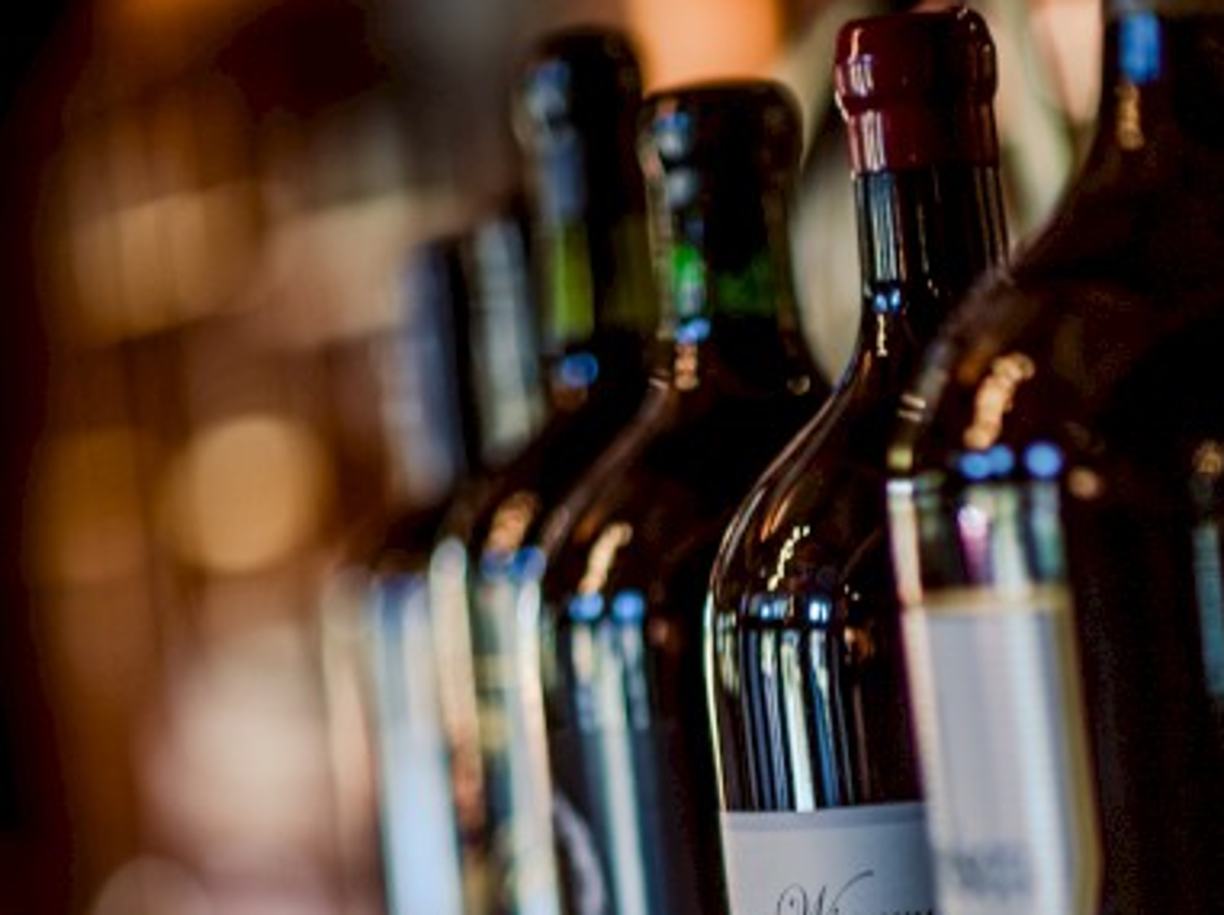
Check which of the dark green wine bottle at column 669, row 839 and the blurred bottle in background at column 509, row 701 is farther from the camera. the blurred bottle in background
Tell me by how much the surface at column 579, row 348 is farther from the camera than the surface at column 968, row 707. Something like 34.6 centimeters.
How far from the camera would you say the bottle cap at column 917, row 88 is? Depth: 79.2 centimeters.
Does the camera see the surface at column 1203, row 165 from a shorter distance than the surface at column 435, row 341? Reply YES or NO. YES
